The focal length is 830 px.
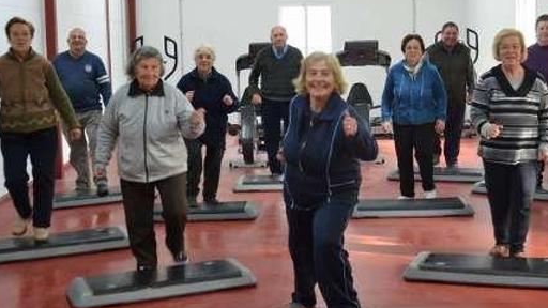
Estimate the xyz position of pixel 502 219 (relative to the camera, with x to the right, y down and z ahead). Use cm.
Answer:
(135, 39, 482)

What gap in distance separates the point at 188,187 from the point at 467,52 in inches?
119

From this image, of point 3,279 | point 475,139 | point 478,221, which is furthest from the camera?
point 475,139

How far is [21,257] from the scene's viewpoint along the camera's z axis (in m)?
5.38

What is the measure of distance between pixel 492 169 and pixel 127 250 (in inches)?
96.4

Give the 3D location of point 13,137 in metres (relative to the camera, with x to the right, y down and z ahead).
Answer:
(-1.63, -0.11, 5.37)

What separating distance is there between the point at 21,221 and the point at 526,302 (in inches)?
135

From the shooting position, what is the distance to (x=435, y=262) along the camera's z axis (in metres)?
4.83

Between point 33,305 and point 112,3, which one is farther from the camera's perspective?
point 112,3

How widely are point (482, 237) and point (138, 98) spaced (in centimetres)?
259

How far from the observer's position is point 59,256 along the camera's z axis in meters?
5.44

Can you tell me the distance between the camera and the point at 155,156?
4.44 m

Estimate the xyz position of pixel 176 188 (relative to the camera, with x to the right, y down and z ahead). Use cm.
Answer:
(-53, 19, 458)

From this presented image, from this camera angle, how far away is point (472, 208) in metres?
6.45

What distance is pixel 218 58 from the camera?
13492 mm

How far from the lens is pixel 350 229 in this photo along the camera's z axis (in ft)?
19.7

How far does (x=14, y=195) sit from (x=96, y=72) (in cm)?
195

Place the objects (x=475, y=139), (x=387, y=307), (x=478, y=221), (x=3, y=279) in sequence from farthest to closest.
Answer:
(x=475, y=139)
(x=478, y=221)
(x=3, y=279)
(x=387, y=307)

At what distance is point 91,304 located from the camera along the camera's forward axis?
436cm

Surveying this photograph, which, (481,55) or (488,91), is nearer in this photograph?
(488,91)

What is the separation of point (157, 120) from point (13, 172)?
1.46 metres

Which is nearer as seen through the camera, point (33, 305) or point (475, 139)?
point (33, 305)

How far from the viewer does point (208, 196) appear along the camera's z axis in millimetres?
6703
